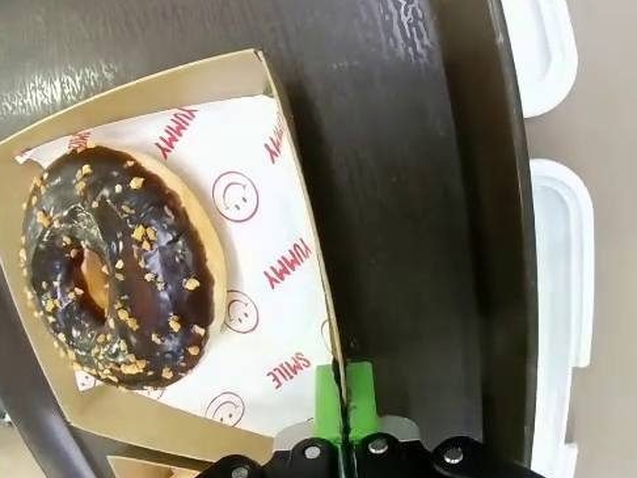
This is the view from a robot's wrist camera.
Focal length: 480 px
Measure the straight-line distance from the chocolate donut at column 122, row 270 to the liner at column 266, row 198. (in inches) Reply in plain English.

distance from the chocolate donut at column 122, row 270 to the liner at column 266, row 198 is roughly 2.1 in

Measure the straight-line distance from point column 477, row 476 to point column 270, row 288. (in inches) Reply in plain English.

distance from point column 477, row 476 to point column 270, row 288 is roughly 3.6 in

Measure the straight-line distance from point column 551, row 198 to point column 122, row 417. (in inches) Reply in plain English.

distance from point column 551, row 198 to point column 122, row 417 is roughly 12.5 in

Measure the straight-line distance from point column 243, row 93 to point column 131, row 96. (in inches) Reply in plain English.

distance from point column 243, row 93 to point column 131, row 96 is roughly 1.5 in

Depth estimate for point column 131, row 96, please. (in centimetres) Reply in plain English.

The z-distance from the camera to point column 131, row 96 is 14.5 cm.

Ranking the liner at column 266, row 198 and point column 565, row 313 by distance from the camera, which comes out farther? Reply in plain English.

In this photo, of the liner at column 266, row 198 and point column 565, row 313, the more distant one is point column 565, row 313.

